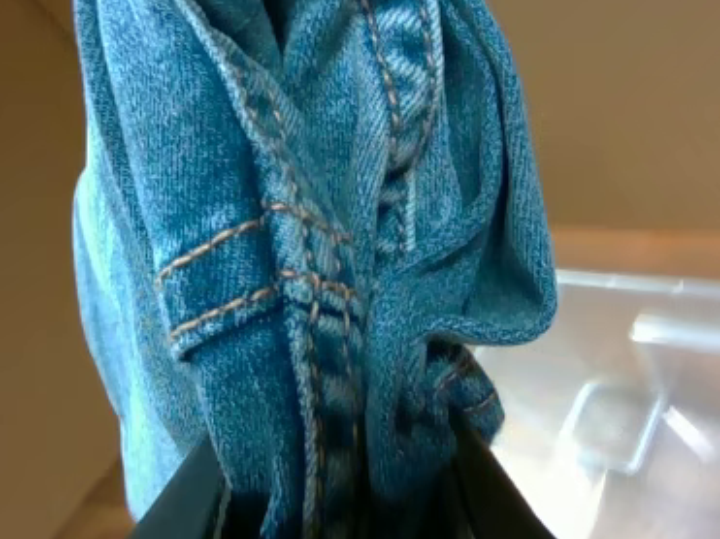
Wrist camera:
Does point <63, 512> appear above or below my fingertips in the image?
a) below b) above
a
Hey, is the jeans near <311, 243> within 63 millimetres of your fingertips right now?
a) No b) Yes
b
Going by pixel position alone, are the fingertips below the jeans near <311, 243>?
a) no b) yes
b
